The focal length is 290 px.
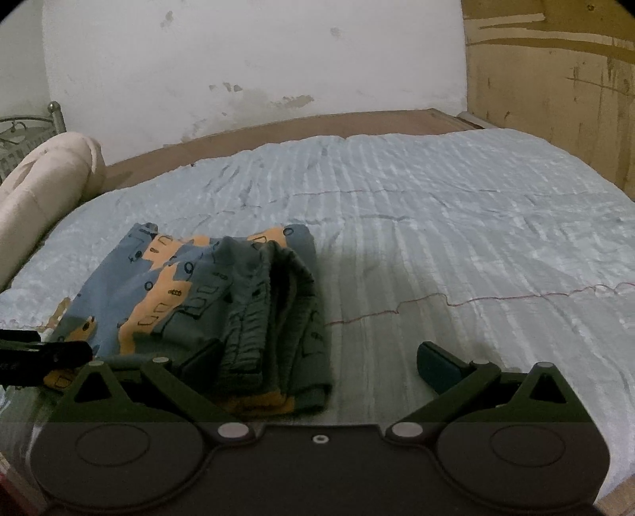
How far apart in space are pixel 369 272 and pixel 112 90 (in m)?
1.66

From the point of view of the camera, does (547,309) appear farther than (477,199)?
No

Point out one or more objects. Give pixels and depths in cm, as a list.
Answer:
- ribbed grey-green waistband [262,318]: 15.1 cm

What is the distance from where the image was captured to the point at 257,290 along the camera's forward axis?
0.557 feet

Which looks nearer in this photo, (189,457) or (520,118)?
(189,457)

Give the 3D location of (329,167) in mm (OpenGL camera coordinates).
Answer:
(14, 143, -395)

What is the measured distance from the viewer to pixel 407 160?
0.39m

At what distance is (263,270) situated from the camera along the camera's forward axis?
17.8 cm

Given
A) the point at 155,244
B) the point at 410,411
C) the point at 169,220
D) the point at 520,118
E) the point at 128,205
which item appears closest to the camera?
the point at 410,411

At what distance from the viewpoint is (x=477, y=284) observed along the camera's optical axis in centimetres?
18.0

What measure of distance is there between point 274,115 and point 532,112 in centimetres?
103.6

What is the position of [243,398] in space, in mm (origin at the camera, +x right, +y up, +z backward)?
(-33, -55, -118)

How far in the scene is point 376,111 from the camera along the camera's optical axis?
1.12 meters

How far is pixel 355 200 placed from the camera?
315mm

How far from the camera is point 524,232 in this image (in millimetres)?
229

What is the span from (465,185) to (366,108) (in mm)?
1030

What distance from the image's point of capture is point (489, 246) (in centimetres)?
21.5

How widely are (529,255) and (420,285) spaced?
0.11 m
